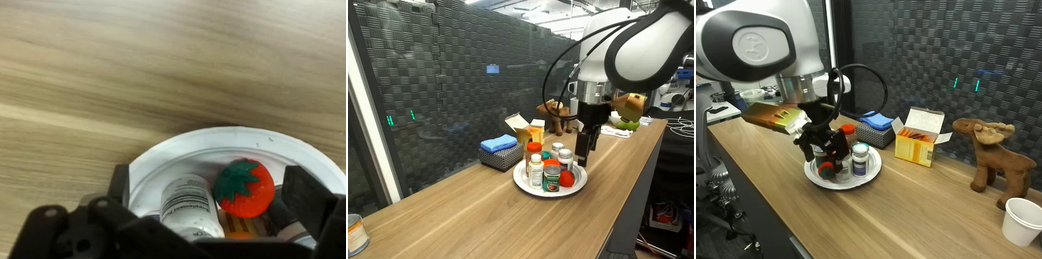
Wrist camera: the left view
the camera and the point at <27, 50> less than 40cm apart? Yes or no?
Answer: Yes.
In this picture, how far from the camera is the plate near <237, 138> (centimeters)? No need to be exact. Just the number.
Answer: 22
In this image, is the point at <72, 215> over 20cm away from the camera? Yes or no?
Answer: No.
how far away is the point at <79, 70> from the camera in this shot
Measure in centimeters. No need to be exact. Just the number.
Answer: 22
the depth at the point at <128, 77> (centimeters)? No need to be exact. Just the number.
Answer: 22
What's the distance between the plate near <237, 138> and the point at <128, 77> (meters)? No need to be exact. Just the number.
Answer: 0.10
